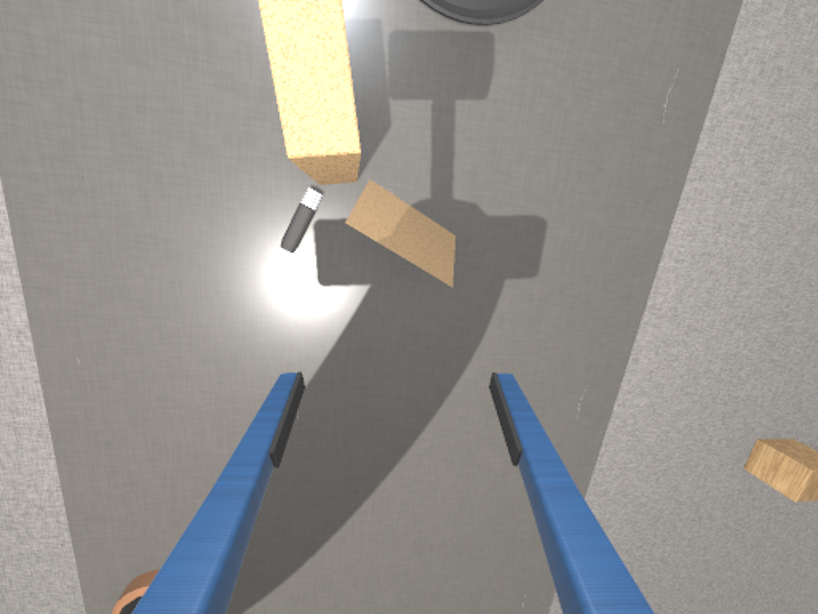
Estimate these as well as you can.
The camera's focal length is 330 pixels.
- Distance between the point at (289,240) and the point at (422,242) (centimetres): 11.2
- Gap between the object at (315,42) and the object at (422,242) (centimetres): 0.8
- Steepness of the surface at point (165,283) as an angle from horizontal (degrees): 0
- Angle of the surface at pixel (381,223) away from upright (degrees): 32
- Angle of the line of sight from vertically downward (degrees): 19
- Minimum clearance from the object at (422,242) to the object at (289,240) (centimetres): 2.6
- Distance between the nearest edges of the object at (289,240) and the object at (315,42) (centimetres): 0.6
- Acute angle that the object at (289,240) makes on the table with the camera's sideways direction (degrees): 60
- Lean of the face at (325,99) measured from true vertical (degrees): 90
